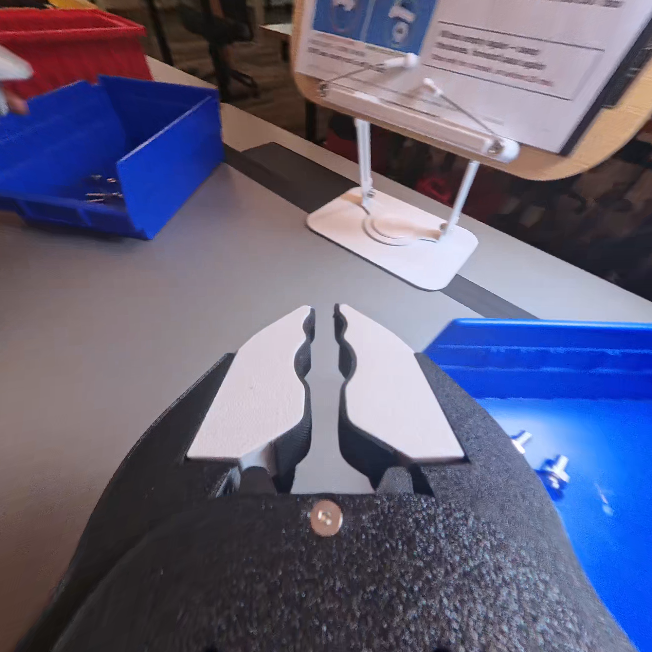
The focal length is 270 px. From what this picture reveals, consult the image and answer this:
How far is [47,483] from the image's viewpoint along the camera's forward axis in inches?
7.94

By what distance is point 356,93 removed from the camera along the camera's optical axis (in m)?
0.276

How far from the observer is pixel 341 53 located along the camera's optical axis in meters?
0.281

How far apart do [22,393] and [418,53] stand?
46.4 cm

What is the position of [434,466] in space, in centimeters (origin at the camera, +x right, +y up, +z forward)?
(2.5, -3.2, 6.2)

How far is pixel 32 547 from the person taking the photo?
0.180 meters

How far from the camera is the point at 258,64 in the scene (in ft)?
12.606

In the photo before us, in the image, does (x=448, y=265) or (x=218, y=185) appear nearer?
(x=448, y=265)

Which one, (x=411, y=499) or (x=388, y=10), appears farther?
(x=388, y=10)

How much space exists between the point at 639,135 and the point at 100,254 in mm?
1756

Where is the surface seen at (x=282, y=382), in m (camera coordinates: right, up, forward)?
(-0.013, -0.017, 0.084)

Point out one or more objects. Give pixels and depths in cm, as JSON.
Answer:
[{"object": "bolts", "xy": [550, 462], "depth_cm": 22.9}]

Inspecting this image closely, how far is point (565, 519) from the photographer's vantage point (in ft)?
0.680

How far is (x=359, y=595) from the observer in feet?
0.135

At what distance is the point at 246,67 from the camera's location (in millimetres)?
3593

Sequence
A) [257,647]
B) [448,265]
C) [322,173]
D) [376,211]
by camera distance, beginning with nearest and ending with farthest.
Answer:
[257,647], [448,265], [376,211], [322,173]

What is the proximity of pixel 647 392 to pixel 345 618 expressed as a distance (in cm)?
37.6

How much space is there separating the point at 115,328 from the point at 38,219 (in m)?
0.215
